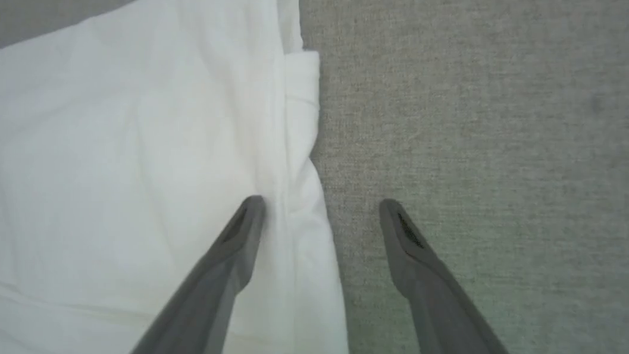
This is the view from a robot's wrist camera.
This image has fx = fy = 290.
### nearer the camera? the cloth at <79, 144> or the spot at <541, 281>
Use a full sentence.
In the comparison between the cloth at <79, 144> and the spot at <541, 281>, the closer to the camera is the spot at <541, 281>.

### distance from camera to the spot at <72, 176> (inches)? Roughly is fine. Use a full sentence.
Looking through the camera, the spot at <72, 176> is about 6 in away.

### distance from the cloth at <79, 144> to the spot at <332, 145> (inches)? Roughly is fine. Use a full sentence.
The distance separating the cloth at <79, 144> and the spot at <332, 145> is roughly 5 in.

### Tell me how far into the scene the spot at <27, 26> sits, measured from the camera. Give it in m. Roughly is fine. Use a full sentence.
The z-distance from the camera to the spot at <27, 26> is 0.18 m.

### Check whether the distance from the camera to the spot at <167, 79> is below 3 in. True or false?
False.

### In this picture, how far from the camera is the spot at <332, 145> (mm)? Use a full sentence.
In this image, the depth of the spot at <332, 145> is roughly 112 mm.

